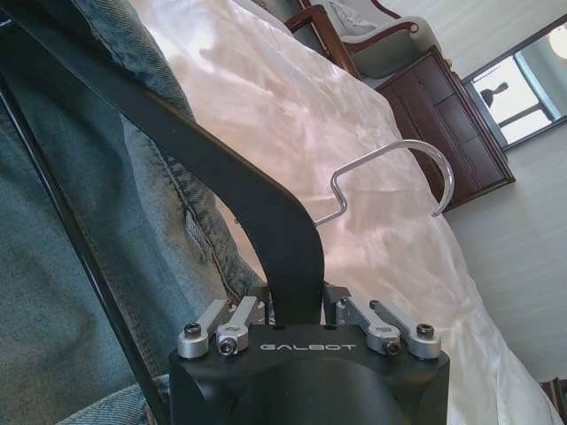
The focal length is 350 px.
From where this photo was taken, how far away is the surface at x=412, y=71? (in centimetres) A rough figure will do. It's 272 cm away.
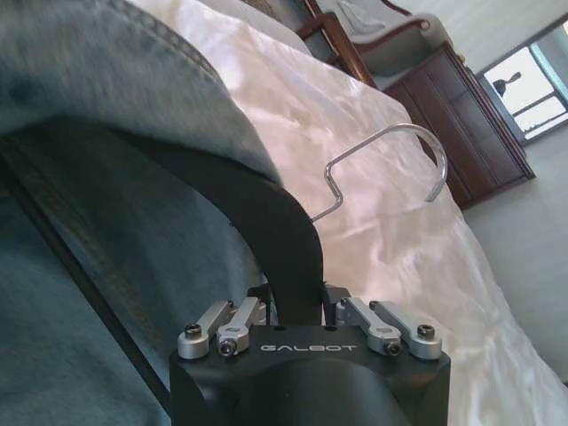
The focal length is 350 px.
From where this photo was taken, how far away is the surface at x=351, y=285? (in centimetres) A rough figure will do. It's 49 cm away.
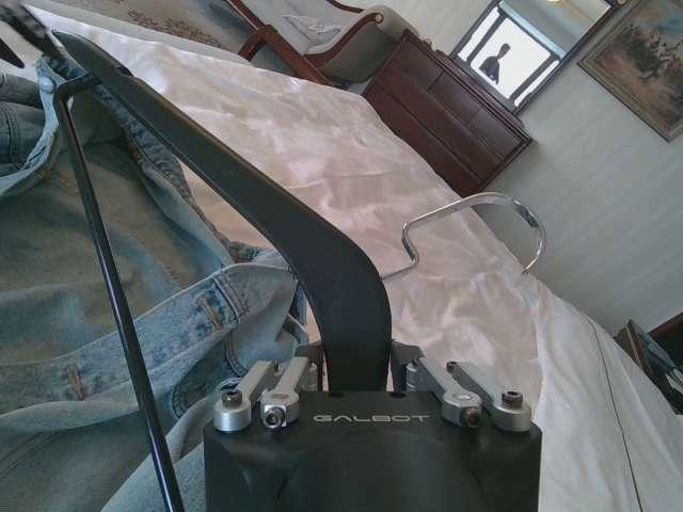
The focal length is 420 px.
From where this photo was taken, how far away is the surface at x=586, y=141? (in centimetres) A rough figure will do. It's 301 cm away.
